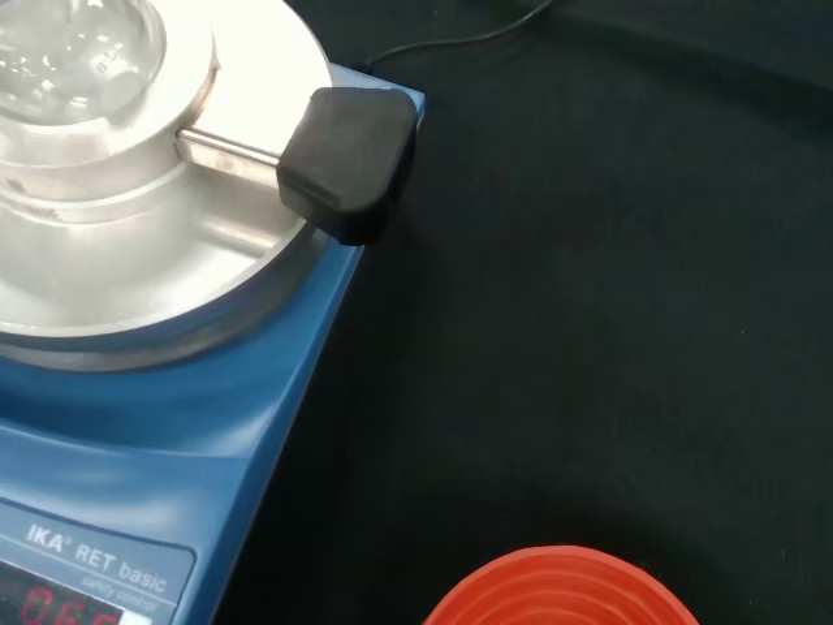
Of the black clamp knob and the stand, the one sitting further away is the stand.
The width across the black clamp knob works out to 3.1 cm.
